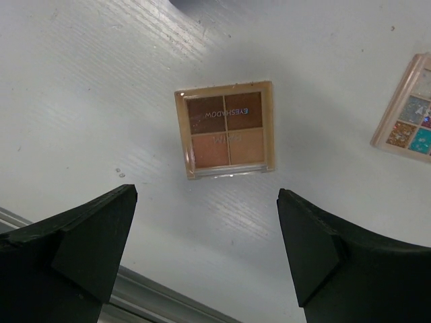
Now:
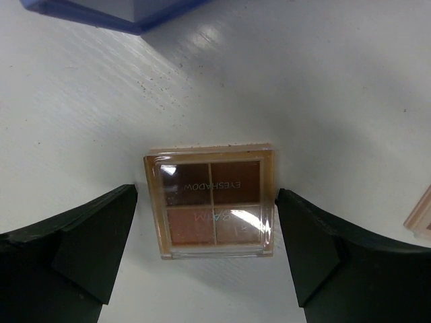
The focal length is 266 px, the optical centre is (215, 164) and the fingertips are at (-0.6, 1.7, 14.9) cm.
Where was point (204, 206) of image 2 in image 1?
[220, 131]
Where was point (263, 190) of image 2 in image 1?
[264, 116]
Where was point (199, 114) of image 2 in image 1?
[213, 60]
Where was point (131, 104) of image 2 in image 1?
[162, 54]
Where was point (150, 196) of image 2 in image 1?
[179, 125]
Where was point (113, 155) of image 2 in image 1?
[149, 95]
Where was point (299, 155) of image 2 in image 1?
[289, 88]
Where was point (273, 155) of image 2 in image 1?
[271, 85]
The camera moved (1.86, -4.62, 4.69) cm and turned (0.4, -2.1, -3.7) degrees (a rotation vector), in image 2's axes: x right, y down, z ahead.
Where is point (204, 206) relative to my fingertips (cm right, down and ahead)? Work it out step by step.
Same point in image 1: (220, 131)
Lens distortion: small
With the camera's turn undone = (220, 131) rotated by (-0.4, 2.1, 3.7) degrees = (232, 134)
Disparity in y = 134 - 206 = -72 px
Pixels from centre = 134 - 164 = -30 px
Depth = (focal length × move down - pixels from centre × move ahead) / disparity = (266 × (-4.62) - (-30) × 4.69) / (-72) = (-1228.92 - (-140.7)) / (-72) = -1088.22 / (-72) = 15.1 cm
Right of the camera = (x - centre x) × depth / focal length = (204 - 215) × 15.1 / 266 = -0.6 cm
Down from the camera = (y - centre y) × depth / focal length = (206 - 164) × 15.1 / 266 = 2.4 cm
Offset = (right, down, depth) - fingertips = (-0.6, 2.4, 15.1) - (-0.6, 1.7, 14.9) = (0.0, 0.7, 0.2) cm
If I closed now, would that point be between the fingertips? yes
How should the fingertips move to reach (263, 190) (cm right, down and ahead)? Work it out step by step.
Same point in image 1: (264, 116)
Lens distortion: small
With the camera's turn undone = (264, 116) rotated by (-0.4, 2.1, 3.7) degrees = (277, 121)
Disparity in y = 121 - 190 = -69 px
Pixels from centre = 121 - 164 = -43 px
Depth = (focal length × move down - pixels from centre × move ahead) / disparity = (266 × (-4.62) - (-43) × 4.69) / (-69) = (-1228.92 - (-201.67)) / (-69) = -1027.25 / (-69) = 14.9 cm
Right of the camera = (x - centre x) × depth / focal length = (263 - 215) × 14.9 / 266 = 2.7 cm
Down from the camera = (y - centre y) × depth / focal length = (190 - 164) × 14.9 / 266 = 1.5 cm
Offset = (right, down, depth) - fingertips = (2.7, 1.5, 14.9) - (-0.6, 1.7, 14.9) = (3.3, -0.2, 0.0) cm
If I closed now, would that point be between the fingertips? maybe
